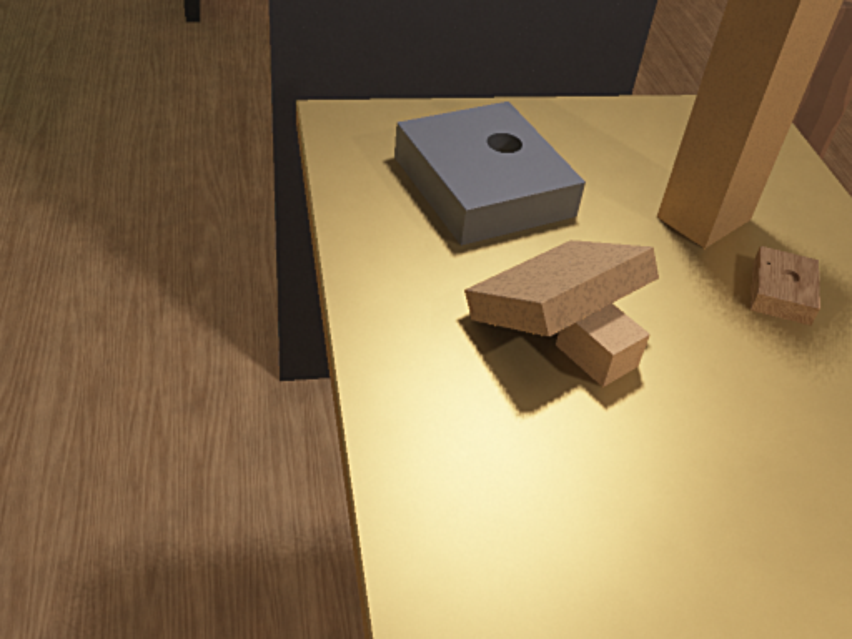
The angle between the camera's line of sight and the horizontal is 44°.
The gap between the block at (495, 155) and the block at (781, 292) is 6.4in.
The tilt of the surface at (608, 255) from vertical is 58°.
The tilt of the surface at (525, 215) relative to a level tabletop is 90°.
